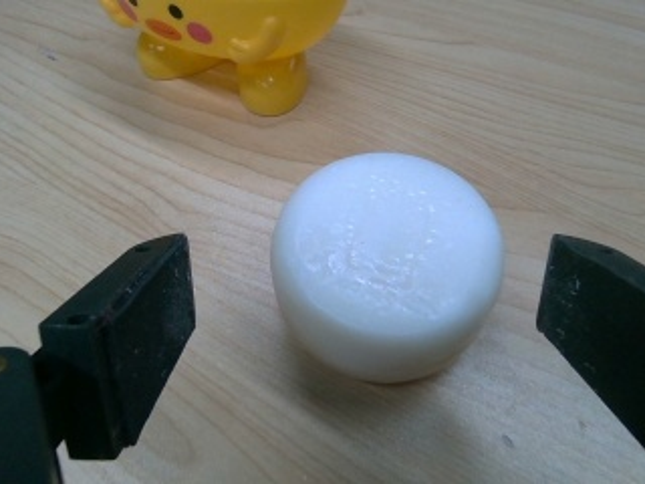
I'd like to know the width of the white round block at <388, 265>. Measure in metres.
0.061

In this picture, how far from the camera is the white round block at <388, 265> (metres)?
0.113

